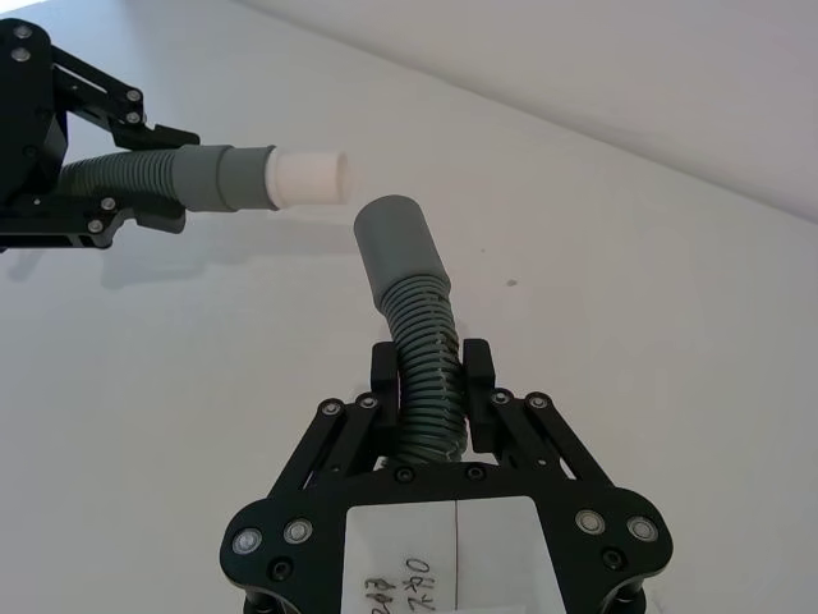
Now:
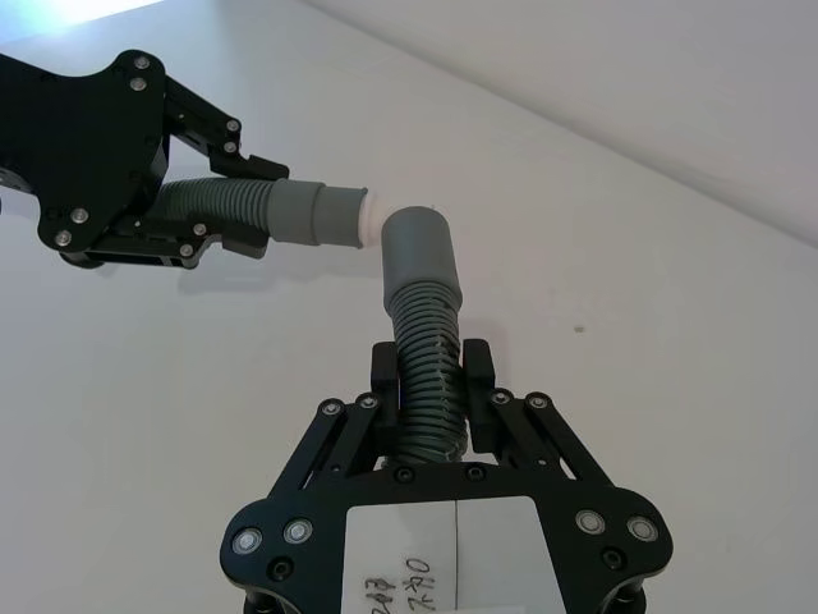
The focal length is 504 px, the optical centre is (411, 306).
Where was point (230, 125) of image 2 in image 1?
[131, 96]
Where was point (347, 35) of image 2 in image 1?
[258, 24]
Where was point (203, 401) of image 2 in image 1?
[140, 397]
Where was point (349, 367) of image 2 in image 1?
[289, 346]
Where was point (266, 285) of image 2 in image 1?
[196, 276]
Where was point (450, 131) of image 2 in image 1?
[370, 110]
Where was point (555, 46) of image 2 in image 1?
[464, 21]
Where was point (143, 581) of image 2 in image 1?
[90, 586]
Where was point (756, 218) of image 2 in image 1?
[663, 169]
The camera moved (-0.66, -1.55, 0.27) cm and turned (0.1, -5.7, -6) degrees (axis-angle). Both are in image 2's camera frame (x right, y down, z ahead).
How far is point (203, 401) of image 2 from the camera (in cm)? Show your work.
Same point in image 1: (140, 397)
Lens distortion: small
Without the rotation = (140, 397) rotated by (-0.1, 5.7, 6) degrees = (194, 369)
Parallax in y = 369 - 401 = -32 px
Pixels from centre = 369 - 306 = 63 px
Depth = (focal length * move down - pixels from centre * move ahead) / parallax = (504 * (-1.55) - 63 * 0.27) / (-32) = (-781.2 - 17.01) / (-32) = -798.21 / (-32) = 24.9 cm
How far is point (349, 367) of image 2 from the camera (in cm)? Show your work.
Same point in image 1: (289, 346)
Lens distortion: small
Without the rotation = (289, 346) rotated by (-0.1, 5.7, 6) degrees = (337, 336)
Parallax in y = 336 - 367 = -31 px
Pixels from centre = 336 - 306 = 30 px
Depth = (focal length * move down - pixels from centre * move ahead) / parallax = (504 * (-1.55) - 30 * 0.27) / (-31) = (-781.2 - 8.1) / (-31) = -789.3 / (-31) = 25.5 cm
